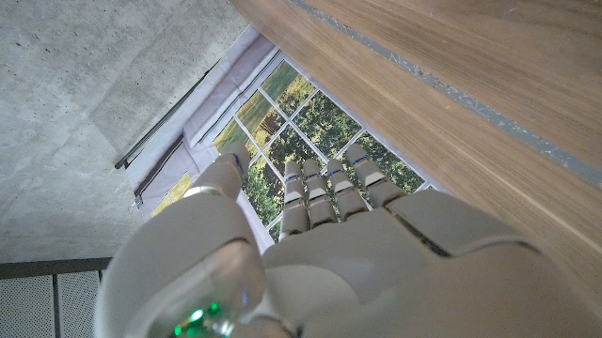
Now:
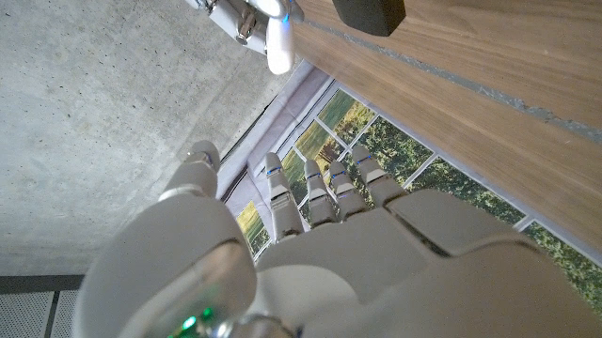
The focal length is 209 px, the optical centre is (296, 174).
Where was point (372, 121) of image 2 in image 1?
[312, 95]
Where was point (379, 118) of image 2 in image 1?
[319, 93]
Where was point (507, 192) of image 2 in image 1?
[414, 162]
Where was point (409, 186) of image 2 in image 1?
[340, 157]
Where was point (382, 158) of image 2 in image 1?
[319, 131]
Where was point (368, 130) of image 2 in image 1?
[308, 103]
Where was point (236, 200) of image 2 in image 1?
[169, 172]
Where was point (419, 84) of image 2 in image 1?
[348, 52]
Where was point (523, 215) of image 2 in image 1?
[423, 181]
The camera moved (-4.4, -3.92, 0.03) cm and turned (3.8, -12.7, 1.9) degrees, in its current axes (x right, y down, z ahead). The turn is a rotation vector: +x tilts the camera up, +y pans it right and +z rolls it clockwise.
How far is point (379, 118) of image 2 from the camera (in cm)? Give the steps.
Same point in image 1: (319, 93)
Lens distortion: small
Corrected for the turn = (319, 93) rotated by (-3.8, 12.7, -1.9) degrees = (364, 104)
Disparity in x = 364 - 379 = -15 px
Pixels from centre = 364 - 296 = 68 px
Depth = (focal length * move right - pixels from centre * move ahead) / disparity = (209 * (-4.4) - 68 * 0.03) / (-15) = (-919.6 - 2.04) / (-15) = -921.64 / (-15) = 61.4 cm
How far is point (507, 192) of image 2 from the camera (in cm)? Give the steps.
Same point in image 1: (414, 162)
Lens distortion: small
Corrected for the turn = (414, 162) rotated by (-3.8, 12.7, -1.9) degrees = (484, 170)
Disparity in x = 484 - 507 = -23 px
Pixels from centre = 484 - 296 = 188 px
Depth = (focal length * move right - pixels from centre * move ahead) / disparity = (209 * (-4.4) - 188 * 0.03) / (-23) = (-919.6 - 5.64) / (-23) = -925.24 / (-23) = 40.2 cm
